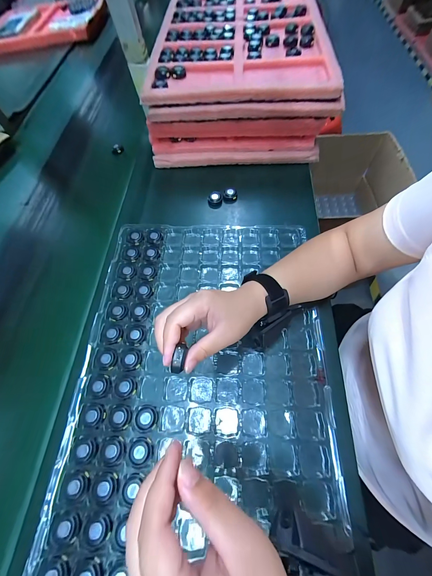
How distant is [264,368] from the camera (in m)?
0.34

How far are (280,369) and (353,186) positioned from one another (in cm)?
105.0

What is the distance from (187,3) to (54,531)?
43.98 inches

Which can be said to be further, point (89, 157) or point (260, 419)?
point (89, 157)

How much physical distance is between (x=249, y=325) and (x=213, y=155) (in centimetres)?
42.6

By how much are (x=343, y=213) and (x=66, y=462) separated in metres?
1.27

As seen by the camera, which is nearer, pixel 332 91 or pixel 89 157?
pixel 332 91

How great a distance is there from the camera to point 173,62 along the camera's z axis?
1.588 feet

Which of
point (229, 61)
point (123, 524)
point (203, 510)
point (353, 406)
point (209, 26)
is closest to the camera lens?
point (203, 510)

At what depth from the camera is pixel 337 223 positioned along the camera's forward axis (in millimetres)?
678

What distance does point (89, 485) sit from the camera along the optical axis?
0.30 m

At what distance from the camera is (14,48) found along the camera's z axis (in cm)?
105.1

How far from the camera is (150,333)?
375mm

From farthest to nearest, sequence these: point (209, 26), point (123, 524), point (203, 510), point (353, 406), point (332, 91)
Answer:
point (209, 26) > point (332, 91) > point (353, 406) > point (123, 524) > point (203, 510)

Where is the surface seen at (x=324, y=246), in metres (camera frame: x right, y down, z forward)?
(0.163, -0.062, 0.342)

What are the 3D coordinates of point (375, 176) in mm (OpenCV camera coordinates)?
(711, -496, 999)

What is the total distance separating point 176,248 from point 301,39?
1.733 ft

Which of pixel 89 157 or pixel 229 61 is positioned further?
pixel 89 157

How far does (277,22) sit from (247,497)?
0.93 m

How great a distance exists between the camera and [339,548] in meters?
0.25

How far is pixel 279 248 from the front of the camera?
420 mm

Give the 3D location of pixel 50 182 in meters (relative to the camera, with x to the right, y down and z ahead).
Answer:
(-0.586, -0.374, 0.837)

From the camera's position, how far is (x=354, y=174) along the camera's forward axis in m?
0.97
